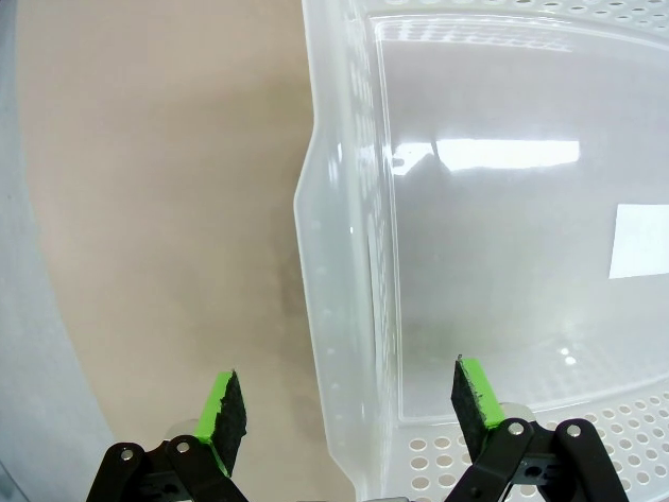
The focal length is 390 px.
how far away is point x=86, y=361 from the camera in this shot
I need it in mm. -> About 211 mm.
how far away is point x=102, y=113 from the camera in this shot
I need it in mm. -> About 165 mm.
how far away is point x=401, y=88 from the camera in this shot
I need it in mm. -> About 154 mm.
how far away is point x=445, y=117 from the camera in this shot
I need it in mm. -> About 156 mm.
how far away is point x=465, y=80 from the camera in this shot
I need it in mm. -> About 150 mm.
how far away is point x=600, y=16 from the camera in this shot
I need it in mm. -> About 129 mm.
